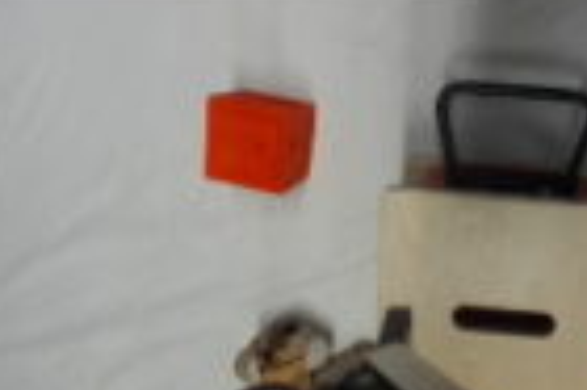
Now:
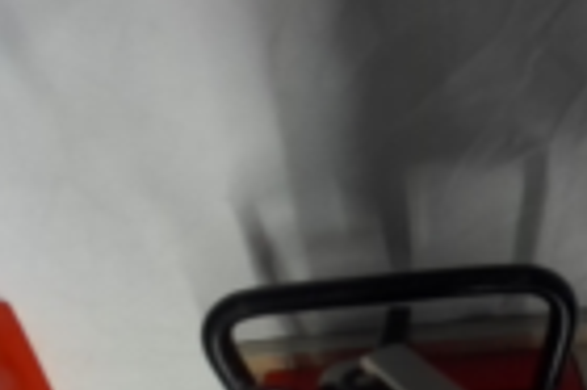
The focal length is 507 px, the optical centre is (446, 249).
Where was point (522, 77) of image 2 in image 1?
[586, 32]
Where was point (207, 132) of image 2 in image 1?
[444, 33]
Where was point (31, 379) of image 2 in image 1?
[309, 151]
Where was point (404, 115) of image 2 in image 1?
[531, 40]
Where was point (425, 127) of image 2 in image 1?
[539, 48]
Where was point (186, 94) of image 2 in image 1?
[442, 15]
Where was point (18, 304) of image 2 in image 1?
[321, 107]
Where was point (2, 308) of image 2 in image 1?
[314, 107]
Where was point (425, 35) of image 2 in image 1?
[548, 6]
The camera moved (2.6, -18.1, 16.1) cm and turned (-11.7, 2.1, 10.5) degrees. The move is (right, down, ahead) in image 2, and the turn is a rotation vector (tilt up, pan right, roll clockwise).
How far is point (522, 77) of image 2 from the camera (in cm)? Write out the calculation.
Match in image 1: (586, 32)
Lens distortion: small
With the camera's turn undone = (586, 32) rotated by (11.7, -2.1, -10.5) degrees = (526, -125)
Disparity in y = -125 − 77 = -202 px
Pixels from centre = -125 − 249 = -374 px
Depth = (focal length × move down − pixels from centre × move ahead) ÷ disparity = (507 × (-18.1) − (-374) × 16.1) ÷ (-202) = (-9176.7 − (-6021.4)) ÷ (-202) = -3155.3 ÷ (-202) = 15.6 cm
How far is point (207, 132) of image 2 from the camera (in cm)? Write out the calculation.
Match in image 1: (444, 33)
Lens distortion: small
With the camera's turn undone = (444, 33) rotated by (11.7, -2.1, -10.5) degrees = (370, -97)
Disparity in y = -97 − 132 = -229 px
Pixels from centre = -97 − 249 = -346 px
Depth = (focal length × move down − pixels from centre × move ahead) ÷ disparity = (507 × (-18.1) − (-346) × 16.1) ÷ (-229) = (-9176.7 − (-5570.6)) ÷ (-229) = -3606.1 ÷ (-229) = 15.7 cm
